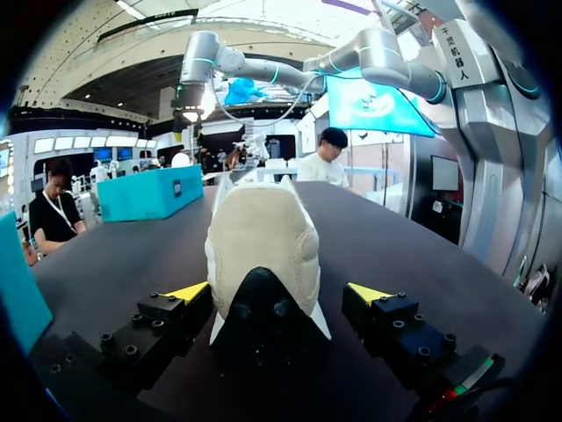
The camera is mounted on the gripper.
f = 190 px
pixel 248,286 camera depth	0.08m.
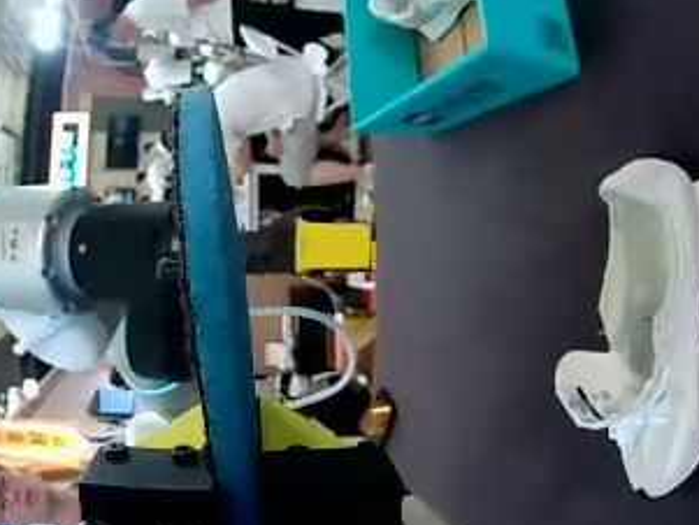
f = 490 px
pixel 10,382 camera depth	6.01m.
